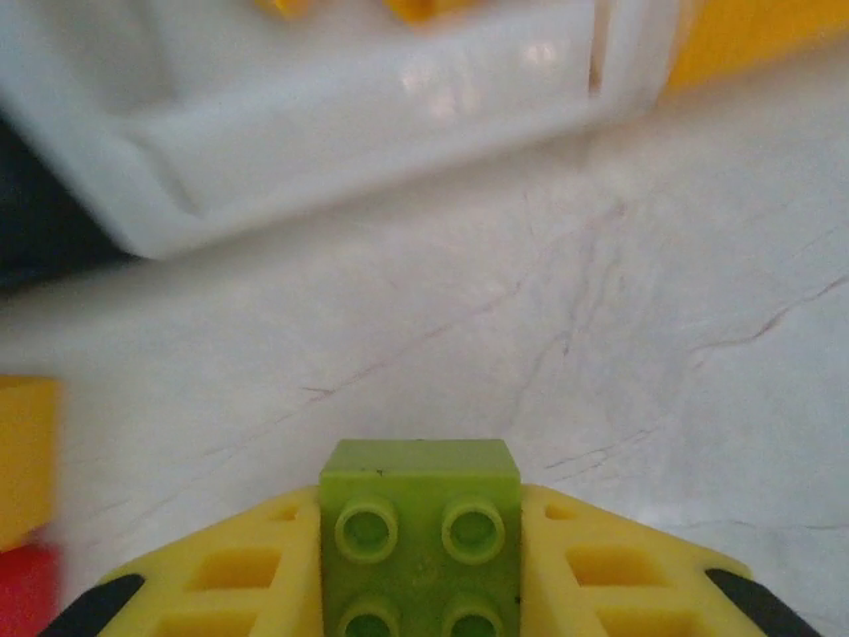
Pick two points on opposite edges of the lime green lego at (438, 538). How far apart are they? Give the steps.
Actual size ≈ 2.7 cm
Edge pixels: (321, 538), (520, 538)
Size in pixels = 520 - 321 = 199 px
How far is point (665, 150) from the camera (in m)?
0.14
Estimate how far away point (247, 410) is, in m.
0.14
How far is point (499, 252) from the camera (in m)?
0.14
